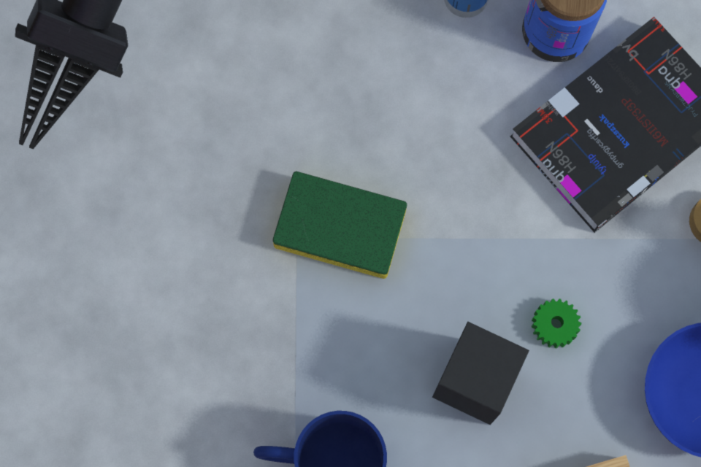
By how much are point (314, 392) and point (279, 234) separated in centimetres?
14.8

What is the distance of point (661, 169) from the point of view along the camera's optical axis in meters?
1.392

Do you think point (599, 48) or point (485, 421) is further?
point (599, 48)

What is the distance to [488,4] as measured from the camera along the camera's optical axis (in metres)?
1.455

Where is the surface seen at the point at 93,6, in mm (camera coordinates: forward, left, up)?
(1185, 203, 180)

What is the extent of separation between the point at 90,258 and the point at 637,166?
0.517m

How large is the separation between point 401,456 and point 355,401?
2.53 inches

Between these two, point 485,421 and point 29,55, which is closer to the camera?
point 485,421

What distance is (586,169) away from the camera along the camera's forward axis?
4.565 feet

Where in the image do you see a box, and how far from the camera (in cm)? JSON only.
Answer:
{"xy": [480, 373], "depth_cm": 127.8}

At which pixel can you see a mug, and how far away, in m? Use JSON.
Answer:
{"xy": [332, 444], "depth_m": 1.350}

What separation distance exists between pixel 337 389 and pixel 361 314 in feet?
0.238

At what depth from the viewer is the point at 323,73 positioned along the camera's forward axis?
143.8cm

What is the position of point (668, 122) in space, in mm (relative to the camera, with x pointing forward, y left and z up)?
(1403, -298, 104)

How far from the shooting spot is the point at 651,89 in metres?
1.410

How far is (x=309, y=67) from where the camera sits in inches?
56.64

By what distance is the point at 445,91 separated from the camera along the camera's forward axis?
4.705ft

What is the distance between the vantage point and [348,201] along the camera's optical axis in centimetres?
138.2
